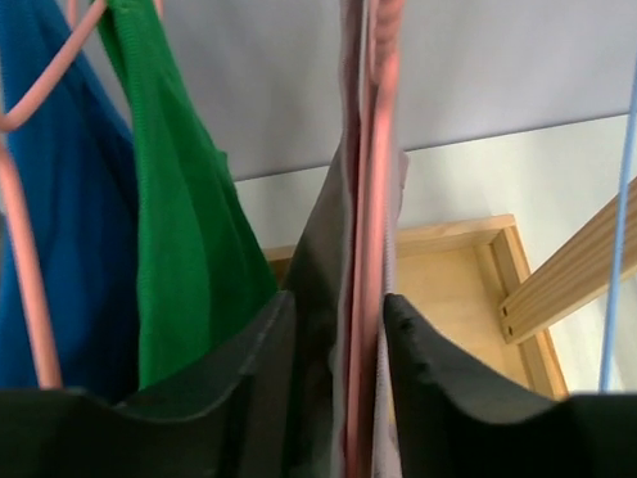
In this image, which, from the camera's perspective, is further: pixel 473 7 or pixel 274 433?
pixel 473 7

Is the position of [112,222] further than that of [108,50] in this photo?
Yes

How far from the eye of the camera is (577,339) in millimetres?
557

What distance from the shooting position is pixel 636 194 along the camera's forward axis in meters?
0.29

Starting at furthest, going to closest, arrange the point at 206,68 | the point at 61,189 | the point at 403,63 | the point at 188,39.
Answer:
the point at 403,63 > the point at 206,68 > the point at 188,39 > the point at 61,189

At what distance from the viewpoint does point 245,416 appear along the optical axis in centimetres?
8.3

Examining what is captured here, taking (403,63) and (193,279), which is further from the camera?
(403,63)

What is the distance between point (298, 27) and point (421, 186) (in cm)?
27.7

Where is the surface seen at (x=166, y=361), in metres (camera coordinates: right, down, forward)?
(-0.054, 0.044, 0.183)

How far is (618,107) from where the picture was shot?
663mm

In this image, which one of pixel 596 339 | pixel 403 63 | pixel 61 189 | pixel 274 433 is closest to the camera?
pixel 274 433

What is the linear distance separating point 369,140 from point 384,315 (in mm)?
46

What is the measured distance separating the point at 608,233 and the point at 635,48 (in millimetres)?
357

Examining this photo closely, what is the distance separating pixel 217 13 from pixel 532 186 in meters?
0.44

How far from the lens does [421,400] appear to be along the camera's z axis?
3.52 inches

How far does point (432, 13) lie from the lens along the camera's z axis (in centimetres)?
45.6

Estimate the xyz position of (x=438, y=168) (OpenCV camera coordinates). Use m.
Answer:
(0.159, -0.093, 0.653)

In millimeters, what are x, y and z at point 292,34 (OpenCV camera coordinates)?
(-24, -186, 454)

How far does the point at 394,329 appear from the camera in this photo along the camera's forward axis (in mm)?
120

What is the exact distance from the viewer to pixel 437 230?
566 millimetres

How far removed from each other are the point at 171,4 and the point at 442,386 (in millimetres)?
413

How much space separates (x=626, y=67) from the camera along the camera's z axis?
23.03 inches

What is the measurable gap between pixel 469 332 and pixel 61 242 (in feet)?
1.52
